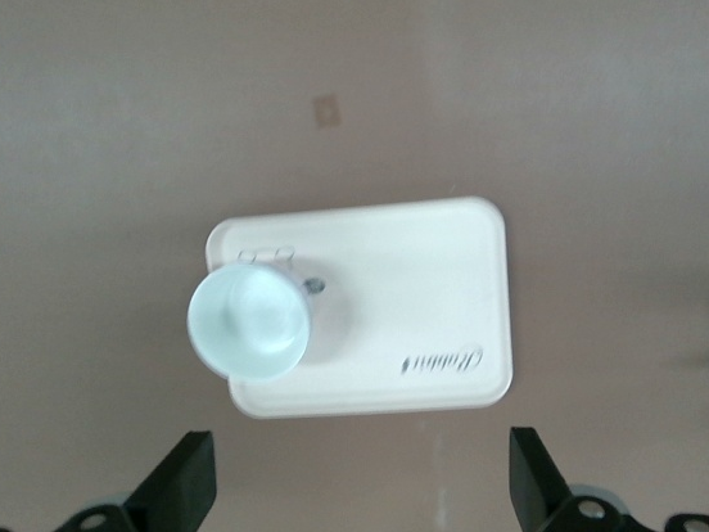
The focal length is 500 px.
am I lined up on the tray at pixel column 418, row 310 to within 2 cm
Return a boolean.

False

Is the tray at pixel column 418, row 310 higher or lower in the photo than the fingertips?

Higher

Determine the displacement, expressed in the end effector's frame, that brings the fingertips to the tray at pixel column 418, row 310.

3.3 cm right / 3.2 cm down / 35.4 cm forward

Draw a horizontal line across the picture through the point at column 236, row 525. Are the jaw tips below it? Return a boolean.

False

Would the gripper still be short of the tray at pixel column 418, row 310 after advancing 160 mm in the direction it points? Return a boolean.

True

